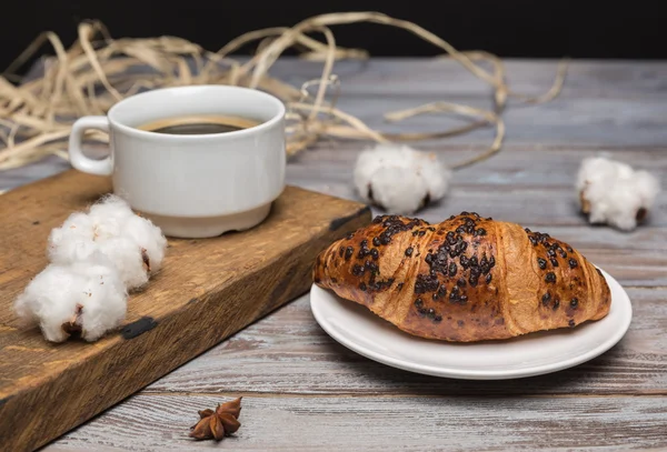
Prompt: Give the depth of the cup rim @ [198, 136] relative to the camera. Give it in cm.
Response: It's 73.9 centimetres away.

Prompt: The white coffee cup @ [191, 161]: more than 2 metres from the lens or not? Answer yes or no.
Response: no

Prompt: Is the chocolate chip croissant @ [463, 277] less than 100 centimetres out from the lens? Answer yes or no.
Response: yes

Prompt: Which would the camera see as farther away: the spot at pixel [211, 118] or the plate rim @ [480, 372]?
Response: The more distant is the spot at pixel [211, 118].

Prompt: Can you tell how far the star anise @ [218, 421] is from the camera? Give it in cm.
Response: 63.8 centimetres.

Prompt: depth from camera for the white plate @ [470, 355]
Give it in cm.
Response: Its depth is about 67.4 centimetres.

